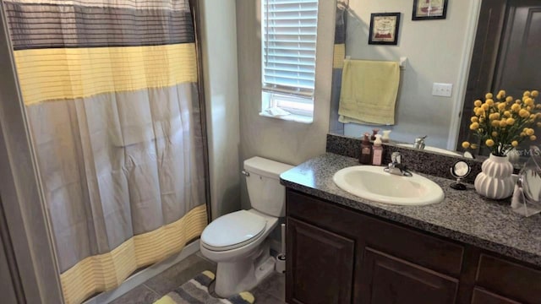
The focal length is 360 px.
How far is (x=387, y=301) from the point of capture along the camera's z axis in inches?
63.2

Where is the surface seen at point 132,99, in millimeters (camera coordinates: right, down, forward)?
(-753, -288, 1951)

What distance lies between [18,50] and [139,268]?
1.43 metres

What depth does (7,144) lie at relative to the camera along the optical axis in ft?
1.54

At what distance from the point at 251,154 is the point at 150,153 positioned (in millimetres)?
762

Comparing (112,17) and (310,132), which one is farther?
(310,132)

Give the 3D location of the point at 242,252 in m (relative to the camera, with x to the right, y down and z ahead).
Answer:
(-0.16, 0.58, 2.07)

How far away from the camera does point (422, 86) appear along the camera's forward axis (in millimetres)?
1800

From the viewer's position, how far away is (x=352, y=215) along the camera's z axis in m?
1.60

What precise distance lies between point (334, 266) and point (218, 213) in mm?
1120

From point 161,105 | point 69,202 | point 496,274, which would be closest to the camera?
point 496,274

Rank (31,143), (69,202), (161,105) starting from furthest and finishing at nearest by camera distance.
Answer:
(161,105) → (69,202) → (31,143)

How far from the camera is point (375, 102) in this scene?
6.43 ft

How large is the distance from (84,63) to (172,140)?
677 mm

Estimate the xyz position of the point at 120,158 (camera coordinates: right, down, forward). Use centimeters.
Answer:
(-83, 3, 197)

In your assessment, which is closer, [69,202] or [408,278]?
[408,278]

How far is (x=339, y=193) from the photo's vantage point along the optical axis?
1619 millimetres

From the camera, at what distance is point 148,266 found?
2334 mm

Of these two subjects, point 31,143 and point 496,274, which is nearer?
point 31,143

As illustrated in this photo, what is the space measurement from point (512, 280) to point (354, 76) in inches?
48.0

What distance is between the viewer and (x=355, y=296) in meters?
1.71

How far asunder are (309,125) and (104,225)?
1317 mm

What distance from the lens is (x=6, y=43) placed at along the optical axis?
1.49ft
